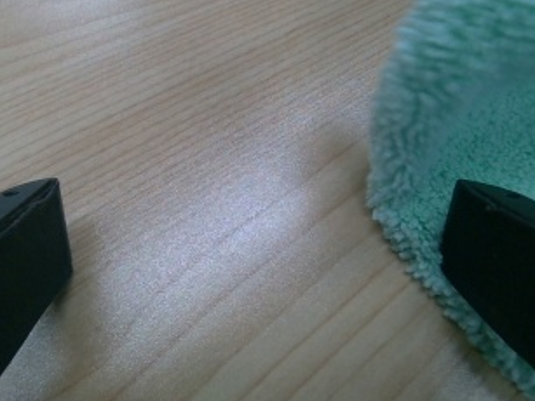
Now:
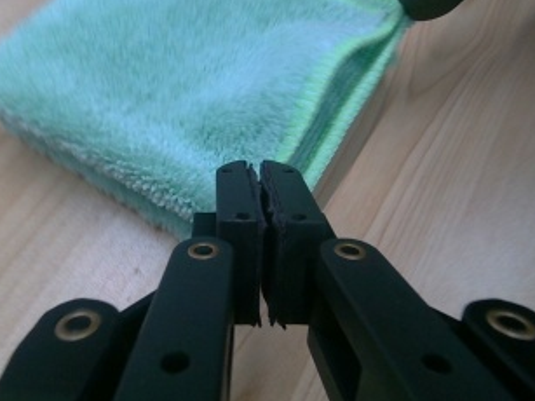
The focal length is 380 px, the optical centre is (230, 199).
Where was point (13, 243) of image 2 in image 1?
[298, 354]
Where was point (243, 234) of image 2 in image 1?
moved
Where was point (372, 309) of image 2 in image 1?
on the gripper
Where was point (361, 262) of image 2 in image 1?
on the gripper
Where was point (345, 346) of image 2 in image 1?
on the gripper
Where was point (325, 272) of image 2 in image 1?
on the gripper
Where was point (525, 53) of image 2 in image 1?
out of view
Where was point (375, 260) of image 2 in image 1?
on the gripper
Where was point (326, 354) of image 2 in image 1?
on the gripper
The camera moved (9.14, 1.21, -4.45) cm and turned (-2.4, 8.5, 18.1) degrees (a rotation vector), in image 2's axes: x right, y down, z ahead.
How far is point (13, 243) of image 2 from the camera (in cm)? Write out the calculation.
In image 1: (298, 354)
Lens distortion: small
Corrected for the turn = (298, 354) rotated by (2.4, -8.5, -18.1) degrees = (282, 314)
Disparity in x = 282 - 13 = 269 px
Pixels from centre = 282 - 230 = 52 px
Depth = (focal length * move right - pixels from centre * move ahead) / disparity = (380 * 9.14 - 52 * (-4.45)) / 269 = (3473.2 - (-231.4)) / 269 = 3704.6 / 269 = 13.8 cm
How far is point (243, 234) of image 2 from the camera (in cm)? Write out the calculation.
In image 1: it moved, so can't triangulate
Depth ~ 8.1 cm
